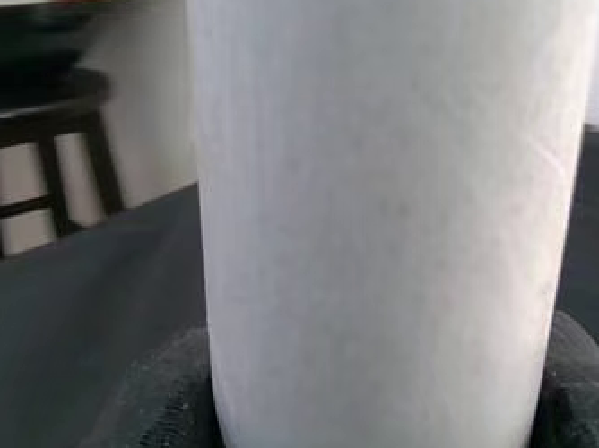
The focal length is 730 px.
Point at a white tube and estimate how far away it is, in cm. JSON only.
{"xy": [395, 0], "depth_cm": 5.3}
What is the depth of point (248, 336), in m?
0.064
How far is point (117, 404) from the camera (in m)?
0.074
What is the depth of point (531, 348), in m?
0.066
